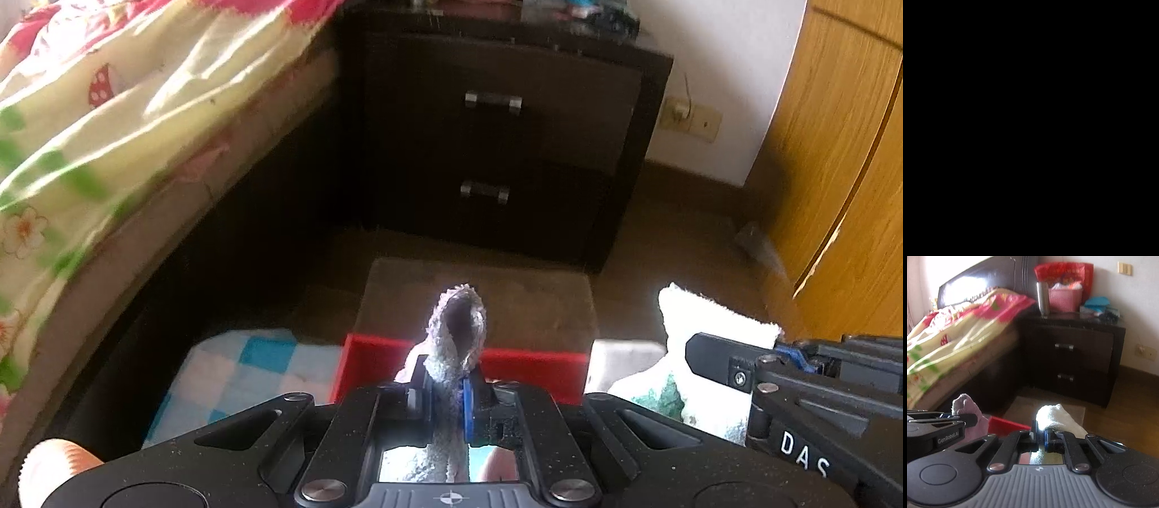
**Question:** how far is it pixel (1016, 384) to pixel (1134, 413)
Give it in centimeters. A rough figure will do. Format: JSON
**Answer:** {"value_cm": 76}

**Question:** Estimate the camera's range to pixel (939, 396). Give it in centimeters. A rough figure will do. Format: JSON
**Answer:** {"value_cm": 45}

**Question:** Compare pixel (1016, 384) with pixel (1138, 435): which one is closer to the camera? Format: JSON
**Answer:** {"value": "pixel (1138, 435)"}

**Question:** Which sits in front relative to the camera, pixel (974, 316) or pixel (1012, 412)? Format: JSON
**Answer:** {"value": "pixel (1012, 412)"}

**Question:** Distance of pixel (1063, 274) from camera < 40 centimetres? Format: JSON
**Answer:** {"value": false}

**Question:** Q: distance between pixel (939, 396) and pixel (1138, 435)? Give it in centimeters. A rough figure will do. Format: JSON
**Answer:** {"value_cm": 94}

